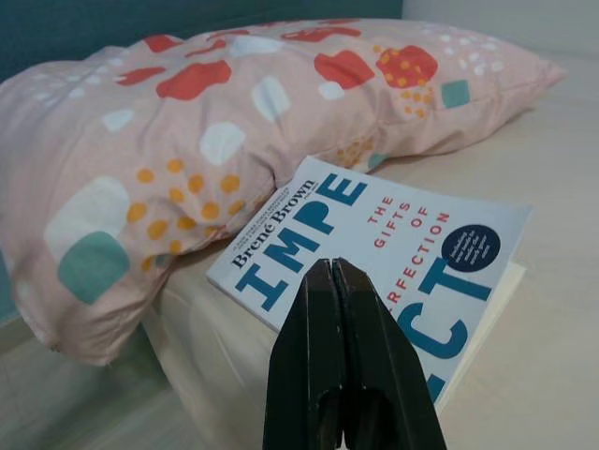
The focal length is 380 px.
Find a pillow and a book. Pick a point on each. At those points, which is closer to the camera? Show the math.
Pillow: at (146, 149), depth: about 30.2 cm
Book: at (435, 252), depth: about 25.0 cm
Compare the depths: 25.0 < 30.2
Answer: book
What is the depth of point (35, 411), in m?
0.717
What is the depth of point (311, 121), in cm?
35.1
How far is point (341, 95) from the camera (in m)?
0.367
